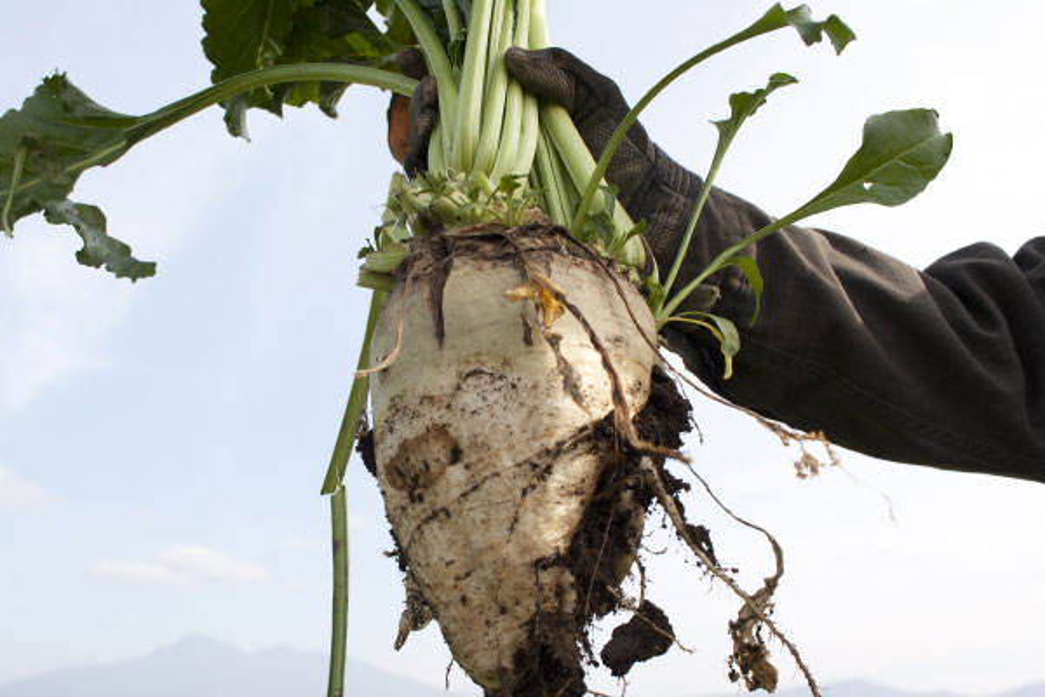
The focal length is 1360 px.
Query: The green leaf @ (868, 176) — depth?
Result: 23.5 inches
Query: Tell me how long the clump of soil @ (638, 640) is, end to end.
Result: 1.2 inches
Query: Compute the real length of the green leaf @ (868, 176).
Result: 5.5 inches
